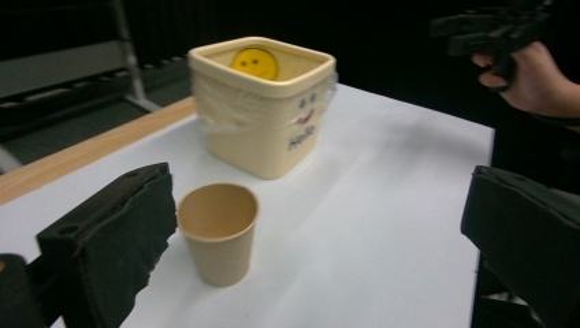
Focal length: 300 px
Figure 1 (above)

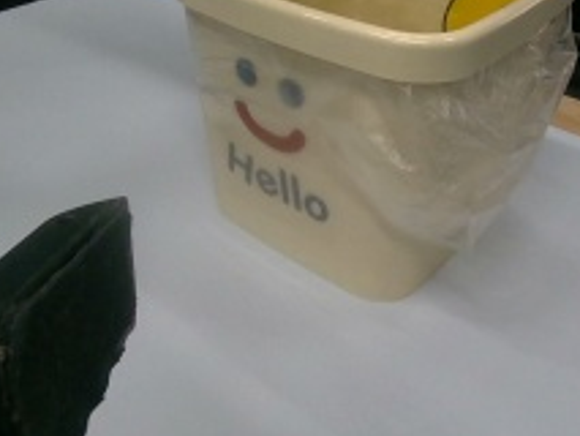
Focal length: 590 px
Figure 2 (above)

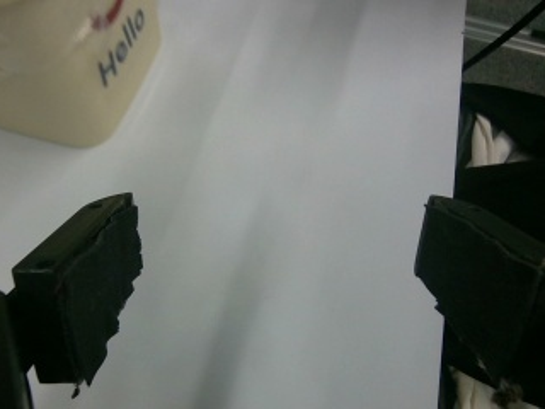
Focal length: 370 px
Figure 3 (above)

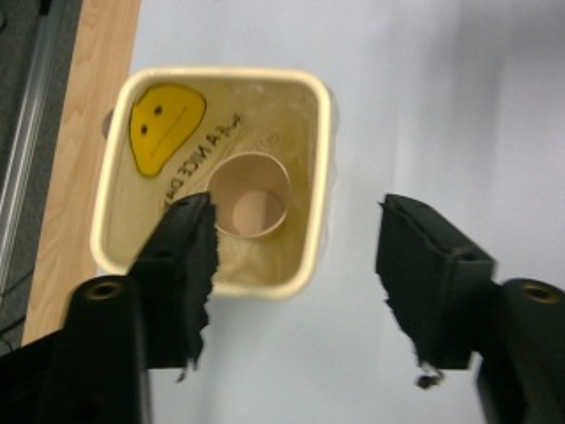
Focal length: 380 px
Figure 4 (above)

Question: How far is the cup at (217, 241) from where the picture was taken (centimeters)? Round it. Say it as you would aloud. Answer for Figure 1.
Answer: Twenty-four centimetres.

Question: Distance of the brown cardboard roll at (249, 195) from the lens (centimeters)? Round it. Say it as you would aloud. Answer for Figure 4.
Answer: Thirty-nine centimetres.

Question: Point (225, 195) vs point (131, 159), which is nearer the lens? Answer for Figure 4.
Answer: Point (131, 159).

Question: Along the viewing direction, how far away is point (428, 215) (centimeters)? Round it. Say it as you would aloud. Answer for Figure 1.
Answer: Thirty-nine centimetres.

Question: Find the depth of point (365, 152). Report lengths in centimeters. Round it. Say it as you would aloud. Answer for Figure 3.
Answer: Thirty centimetres.

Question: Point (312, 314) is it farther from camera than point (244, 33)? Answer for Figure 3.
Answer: No.

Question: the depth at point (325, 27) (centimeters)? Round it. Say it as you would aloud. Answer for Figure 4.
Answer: Forty-two centimetres.

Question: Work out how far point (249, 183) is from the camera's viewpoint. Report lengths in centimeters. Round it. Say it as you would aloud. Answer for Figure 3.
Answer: Twenty-eight centimetres.

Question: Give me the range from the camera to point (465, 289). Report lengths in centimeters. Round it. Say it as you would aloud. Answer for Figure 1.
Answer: Thirty-one centimetres.

